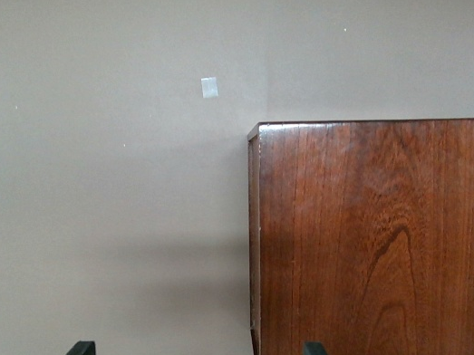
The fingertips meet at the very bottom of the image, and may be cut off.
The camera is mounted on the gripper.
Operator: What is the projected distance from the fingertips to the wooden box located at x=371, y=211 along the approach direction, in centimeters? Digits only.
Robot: 22.0
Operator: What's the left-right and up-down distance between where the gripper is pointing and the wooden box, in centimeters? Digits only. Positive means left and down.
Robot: (-17.1, -5.0)
